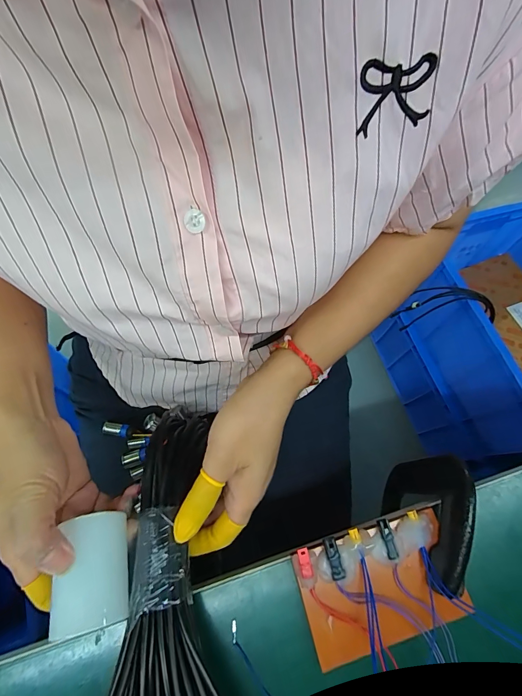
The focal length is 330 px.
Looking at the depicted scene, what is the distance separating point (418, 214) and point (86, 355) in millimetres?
393

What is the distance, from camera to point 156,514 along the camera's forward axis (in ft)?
0.81

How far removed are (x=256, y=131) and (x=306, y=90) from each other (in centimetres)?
2.8

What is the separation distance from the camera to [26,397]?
10.78 inches

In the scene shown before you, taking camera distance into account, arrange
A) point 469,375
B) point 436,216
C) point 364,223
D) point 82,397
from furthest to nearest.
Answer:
1. point 469,375
2. point 82,397
3. point 436,216
4. point 364,223

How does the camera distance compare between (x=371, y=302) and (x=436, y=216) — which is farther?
(x=371, y=302)

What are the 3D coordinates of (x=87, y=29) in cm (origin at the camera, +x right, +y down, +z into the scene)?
(-7.0, -12.8, 13.4)

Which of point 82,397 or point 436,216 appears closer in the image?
point 436,216

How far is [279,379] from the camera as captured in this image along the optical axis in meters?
0.26

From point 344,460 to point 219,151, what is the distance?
0.40 metres

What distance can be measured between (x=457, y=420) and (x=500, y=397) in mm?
147

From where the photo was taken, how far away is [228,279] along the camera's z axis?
0.21 m

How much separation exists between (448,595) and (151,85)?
1.141ft

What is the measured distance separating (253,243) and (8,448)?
0.23m

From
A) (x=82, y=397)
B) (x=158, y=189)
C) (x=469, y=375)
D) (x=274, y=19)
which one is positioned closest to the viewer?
(x=274, y=19)

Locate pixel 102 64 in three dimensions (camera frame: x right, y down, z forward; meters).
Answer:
(-0.068, -0.121, 0.143)

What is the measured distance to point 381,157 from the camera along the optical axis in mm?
173

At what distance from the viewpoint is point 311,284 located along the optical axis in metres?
0.22

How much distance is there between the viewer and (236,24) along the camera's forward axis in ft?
0.45

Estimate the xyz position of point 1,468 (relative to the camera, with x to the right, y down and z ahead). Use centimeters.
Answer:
(-18.3, 8.5, 23.5)

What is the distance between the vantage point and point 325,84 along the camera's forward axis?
151mm

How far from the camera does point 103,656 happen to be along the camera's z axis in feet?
0.75

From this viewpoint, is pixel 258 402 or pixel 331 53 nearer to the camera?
pixel 331 53
